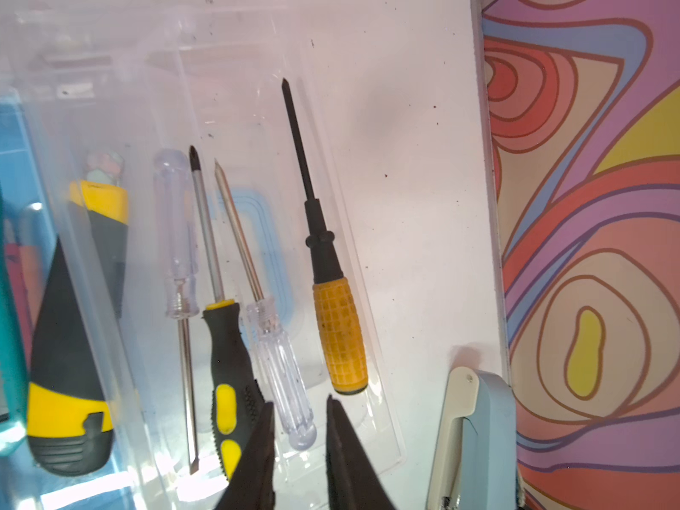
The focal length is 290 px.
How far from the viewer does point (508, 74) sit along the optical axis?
1.344 ft

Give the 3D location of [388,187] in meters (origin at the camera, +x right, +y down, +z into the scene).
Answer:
(0.048, -0.067, 0.312)

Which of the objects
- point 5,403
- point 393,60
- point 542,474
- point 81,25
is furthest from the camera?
point 542,474

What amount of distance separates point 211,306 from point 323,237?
65 millimetres

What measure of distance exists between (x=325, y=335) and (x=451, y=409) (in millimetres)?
236

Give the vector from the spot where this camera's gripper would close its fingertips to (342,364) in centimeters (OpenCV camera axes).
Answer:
(1.6, 0.2, 5.4)

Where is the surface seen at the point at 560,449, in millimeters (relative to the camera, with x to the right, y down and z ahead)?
(254, 213, 378)

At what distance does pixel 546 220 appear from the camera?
37.9 cm

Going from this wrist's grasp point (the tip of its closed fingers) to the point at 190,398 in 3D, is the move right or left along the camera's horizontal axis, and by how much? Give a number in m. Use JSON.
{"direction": "left", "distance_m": 0.057}

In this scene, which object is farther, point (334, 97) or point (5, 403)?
point (334, 97)

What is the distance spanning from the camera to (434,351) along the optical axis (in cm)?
32.7

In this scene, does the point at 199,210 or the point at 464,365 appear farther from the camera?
the point at 464,365

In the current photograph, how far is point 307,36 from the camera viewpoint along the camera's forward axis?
0.926 ft

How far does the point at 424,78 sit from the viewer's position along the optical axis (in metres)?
0.335

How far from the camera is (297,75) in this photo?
276mm

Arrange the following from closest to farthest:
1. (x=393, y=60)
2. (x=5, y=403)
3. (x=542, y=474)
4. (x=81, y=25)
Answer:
1. (x=5, y=403)
2. (x=81, y=25)
3. (x=393, y=60)
4. (x=542, y=474)

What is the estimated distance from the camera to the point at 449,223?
34.1 cm

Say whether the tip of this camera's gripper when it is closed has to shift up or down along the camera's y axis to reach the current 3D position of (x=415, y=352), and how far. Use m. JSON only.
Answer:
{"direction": "down", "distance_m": 0.046}

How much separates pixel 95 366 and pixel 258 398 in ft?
0.289

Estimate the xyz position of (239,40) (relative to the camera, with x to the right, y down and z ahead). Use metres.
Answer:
(-0.094, -0.188, 0.255)

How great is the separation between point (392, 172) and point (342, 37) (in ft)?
0.457

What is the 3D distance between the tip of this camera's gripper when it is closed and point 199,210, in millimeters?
100

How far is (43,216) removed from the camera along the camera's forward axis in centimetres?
18.5

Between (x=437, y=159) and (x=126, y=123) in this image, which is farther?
(x=437, y=159)

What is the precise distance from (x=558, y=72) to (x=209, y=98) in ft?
1.244

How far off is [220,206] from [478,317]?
0.303 meters

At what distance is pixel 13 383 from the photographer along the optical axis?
0.397ft
